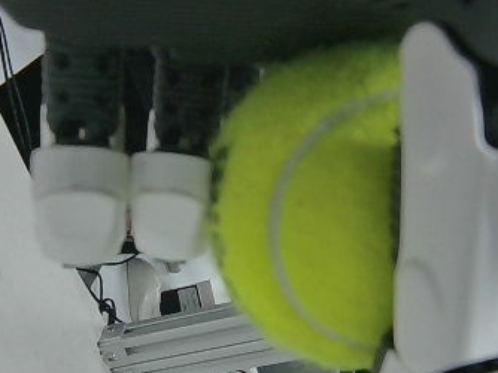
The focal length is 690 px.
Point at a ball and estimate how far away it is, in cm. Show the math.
Location: (310, 206)
Edges: (296, 354), (310, 53)
Apparent span = √((310 − 296)² + (354 − 53)²) = 301 px
Real span ≈ 5.0 cm
Depth = focal length × real span / apparent span = 690 × 5.0 / 301 = 11.5 cm
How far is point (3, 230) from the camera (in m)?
0.579
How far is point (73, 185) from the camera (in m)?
0.127
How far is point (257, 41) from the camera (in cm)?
10.3
